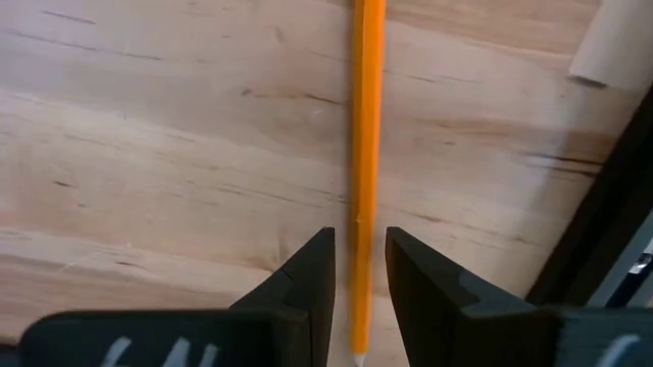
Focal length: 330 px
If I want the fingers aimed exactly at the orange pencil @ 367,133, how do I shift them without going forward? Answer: 0 mm to the right; 34 mm up
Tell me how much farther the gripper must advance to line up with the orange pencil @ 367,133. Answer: 6 mm
